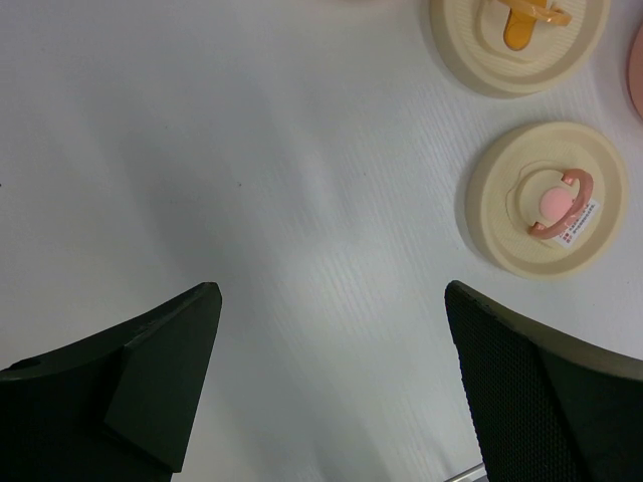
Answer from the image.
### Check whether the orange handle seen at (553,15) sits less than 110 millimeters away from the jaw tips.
No.

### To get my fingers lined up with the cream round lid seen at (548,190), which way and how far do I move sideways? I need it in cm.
right: 15.4

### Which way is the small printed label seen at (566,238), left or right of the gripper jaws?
right

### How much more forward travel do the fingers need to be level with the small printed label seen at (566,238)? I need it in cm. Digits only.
10.5

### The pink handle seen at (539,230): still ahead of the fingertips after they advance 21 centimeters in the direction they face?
No.

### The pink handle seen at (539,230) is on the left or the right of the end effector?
right

